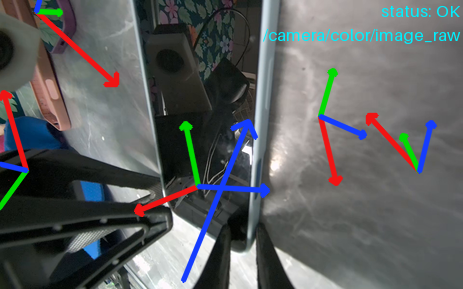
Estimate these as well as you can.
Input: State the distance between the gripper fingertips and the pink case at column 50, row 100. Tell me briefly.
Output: 0.267m in a straight line.
